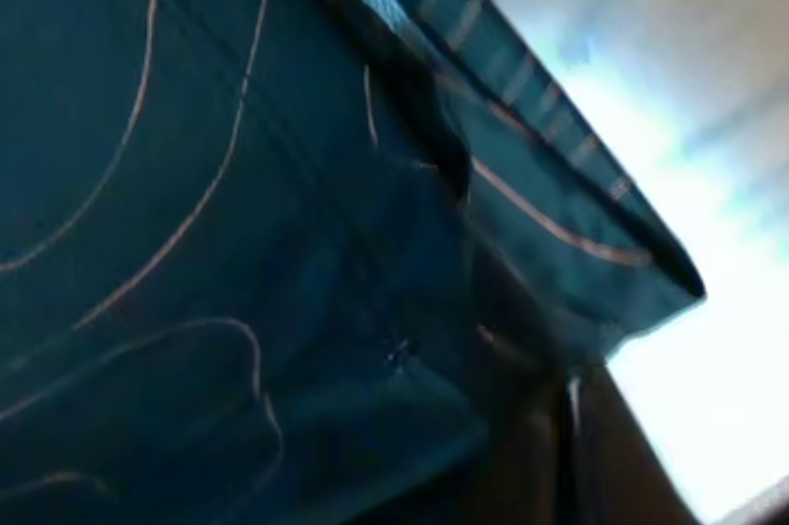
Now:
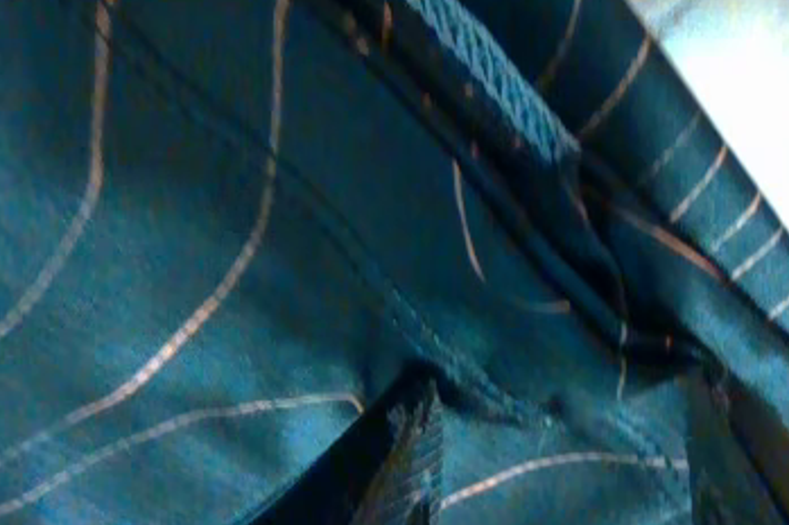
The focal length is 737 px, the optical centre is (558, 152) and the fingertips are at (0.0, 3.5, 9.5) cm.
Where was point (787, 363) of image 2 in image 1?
[585, 199]
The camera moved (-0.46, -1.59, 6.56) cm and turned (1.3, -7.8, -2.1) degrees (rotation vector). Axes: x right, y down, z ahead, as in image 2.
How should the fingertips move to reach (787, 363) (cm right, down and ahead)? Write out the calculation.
Same point in image 1: (585, 199)
Lens distortion: small
Without the rotation = (585, 199) rotated by (-1.3, 7.8, 2.1) degrees = (685, 219)
Shift in y = 219 − 363 = -144 px
Pixels from centre = 219 − 152 = 67 px
Depth = (focal length × move down − pixels from centre × move ahead) / shift = (737 × (-1.59) − 67 × 6.56) / (-144) = (-1171.83 − 439.52) / (-144) = -1611.35 / (-144) = 11.2 cm
Right of the camera = (x − centre x) × depth / focal length = (787 − 558) × 11.2 / 737 = 3.5 cm
Down from the camera = (y − centre y) × depth / focal length = (363 − 152) × 11.2 / 737 = 3.2 cm
Offset = (right, down, depth) − fingertips = (3.5, 3.2, 11.2) − (0.0, 3.5, 9.5) = (3.5, -0.3, 1.7) cm
If I closed now, would that point be between the fingertips? no
